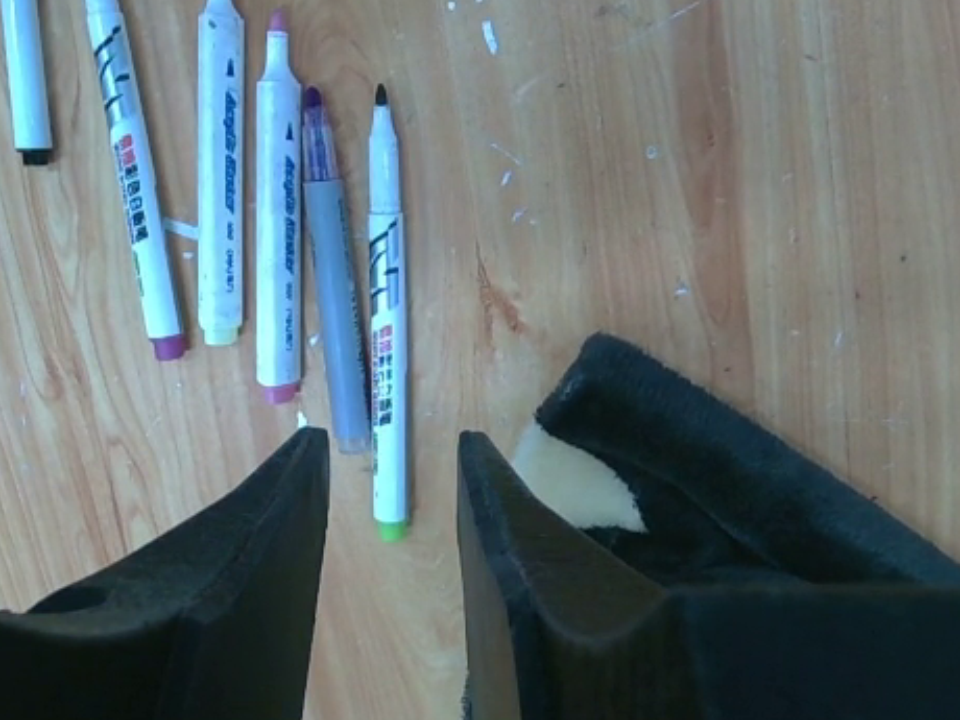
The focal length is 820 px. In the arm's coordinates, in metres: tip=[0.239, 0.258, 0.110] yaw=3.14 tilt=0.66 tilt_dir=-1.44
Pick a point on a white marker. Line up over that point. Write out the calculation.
White marker: at (220, 21)
Going straight down, the gripper lands at: (435, 342)
Gap right in the image ≈ -0.058 m
Gap up in the image ≈ 0.090 m
Image right, in the arm's axes = (cos(yaw), sin(yaw)) = (cos(3.14), sin(3.14)) = (-1.000, 0.002)
Image up, in the arm's axes = (-sin(yaw), cos(yaw)) = (-0.002, -1.000)
Move = gap right × image right + gap up × image up = -0.058 × (-1.000, 0.002) + 0.090 × (-0.002, -1.000) = (0.058, -0.090) m
Target = tip + move = (0.239, 0.258) + (0.058, -0.090) = (0.297, 0.168) m
Distance to move = √(0.058² + (-0.090)²) = 0.107 m
Lined up to begin with (within 0.02 m)? 0.107 ≥ 0.02, so no
